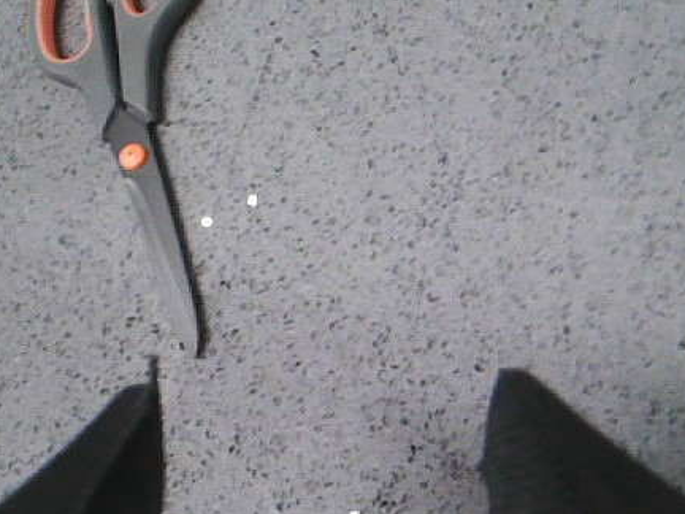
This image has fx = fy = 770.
Input: Work out how far the scissors at column 124, row 99 is from the camera's viewpoint.
Output: 29.3 centimeters
Input: Along the viewing direction, how far away is the surface at column 563, row 283?
Output: 23.2 centimeters
Input: which of the surface at column 81, row 27 and the surface at column 168, row 241 does the camera see from farther away
Output: the surface at column 81, row 27
Input: depth of the surface at column 279, row 367
Output: 24.5 centimeters
Input: What distance separates the surface at column 246, row 233 from the camera?
Output: 26.6 centimeters
